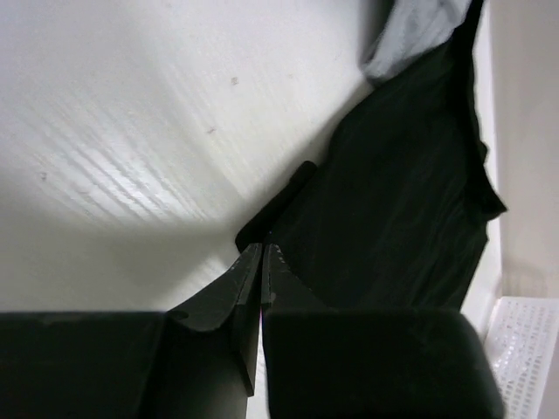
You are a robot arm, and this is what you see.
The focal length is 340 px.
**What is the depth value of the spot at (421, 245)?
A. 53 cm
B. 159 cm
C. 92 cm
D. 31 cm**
D. 31 cm

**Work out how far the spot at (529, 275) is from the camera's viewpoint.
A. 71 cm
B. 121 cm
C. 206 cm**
A. 71 cm

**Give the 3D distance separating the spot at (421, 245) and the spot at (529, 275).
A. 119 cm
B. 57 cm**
B. 57 cm

